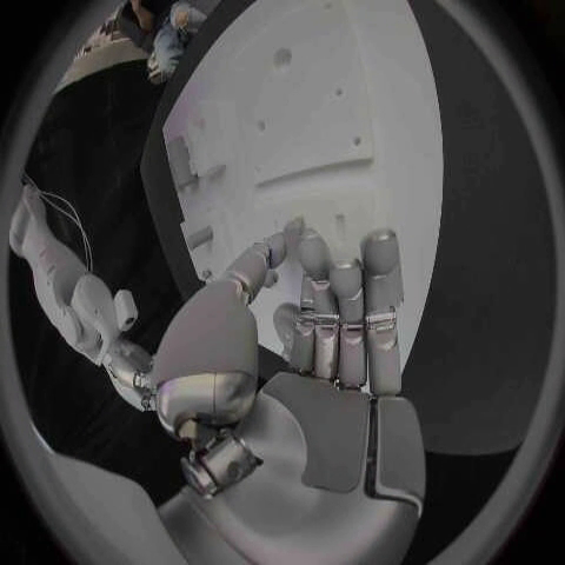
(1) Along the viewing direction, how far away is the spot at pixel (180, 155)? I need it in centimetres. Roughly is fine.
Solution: 16 cm
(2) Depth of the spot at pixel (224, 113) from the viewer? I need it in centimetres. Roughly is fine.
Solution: 13 cm
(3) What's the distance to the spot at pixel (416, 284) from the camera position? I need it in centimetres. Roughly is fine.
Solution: 11 cm
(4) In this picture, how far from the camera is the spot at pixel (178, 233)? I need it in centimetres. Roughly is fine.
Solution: 32 cm
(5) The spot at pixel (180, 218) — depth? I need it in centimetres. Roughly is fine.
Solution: 28 cm
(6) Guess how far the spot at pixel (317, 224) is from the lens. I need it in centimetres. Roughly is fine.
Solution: 12 cm
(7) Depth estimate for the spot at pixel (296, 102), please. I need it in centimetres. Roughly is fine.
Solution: 9 cm
